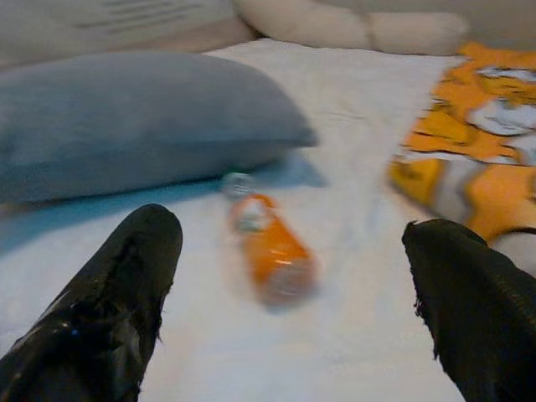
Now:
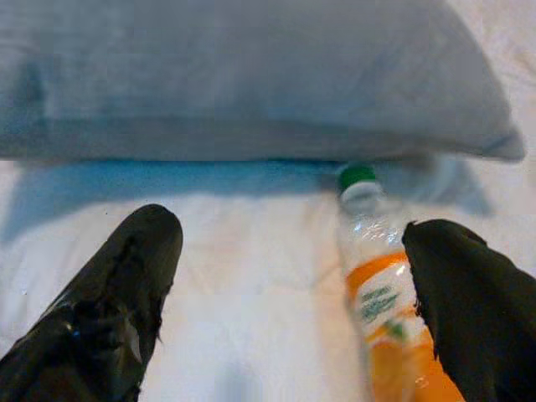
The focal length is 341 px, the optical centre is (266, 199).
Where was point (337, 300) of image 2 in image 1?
[231, 245]
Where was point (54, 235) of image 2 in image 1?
[26, 255]
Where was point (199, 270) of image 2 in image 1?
hidden
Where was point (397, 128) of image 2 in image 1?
[241, 136]
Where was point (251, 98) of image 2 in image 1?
[151, 132]
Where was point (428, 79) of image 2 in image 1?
[251, 108]
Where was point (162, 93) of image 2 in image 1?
[96, 137]
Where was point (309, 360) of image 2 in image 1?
[215, 277]
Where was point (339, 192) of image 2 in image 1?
[228, 191]
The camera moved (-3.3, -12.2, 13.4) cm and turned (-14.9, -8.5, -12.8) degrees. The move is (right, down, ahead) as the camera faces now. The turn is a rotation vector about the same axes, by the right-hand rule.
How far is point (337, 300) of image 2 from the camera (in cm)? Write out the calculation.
Match in image 1: (231, 245)
Lens distortion: small
Without the rotation = (231, 245) rotated by (14.9, 8.5, 12.8) degrees = (282, 153)
Parallax in y = 153 - 300 = -147 px
Pixels from centre = 153 - 199 = -46 px
Depth = (focal length × move down - pixels from centre × move ahead) / parallax = (341 × (-12.2) - (-46) × 13.4) / (-147) = (-4160.2 - (-616.4)) / (-147) = -3543.8 / (-147) = 24.1 cm
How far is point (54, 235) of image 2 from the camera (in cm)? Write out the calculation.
Match in image 1: (26, 255)
Lens distortion: small
Without the rotation = (26, 255) rotated by (14.9, 8.5, 12.8) degrees = (96, 120)
Parallax in y = 120 - 235 = -115 px
Pixels from centre = 120 - 199 = -79 px
Depth = (focal length × move down - pixels from centre × move ahead) / parallax = (341 × (-12.2) - (-79) × 13.4) / (-115) = (-4160.2 - (-1058.6)) / (-115) = -3101.6 / (-115) = 27.0 cm
